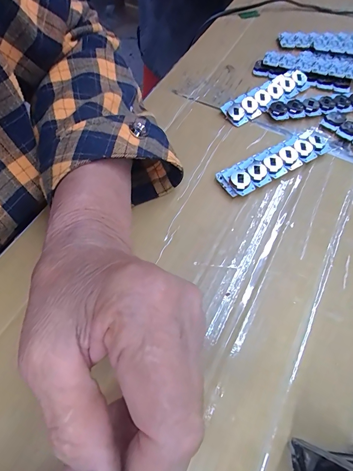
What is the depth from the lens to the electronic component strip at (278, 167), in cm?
27.0
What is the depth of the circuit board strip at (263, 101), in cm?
31.1
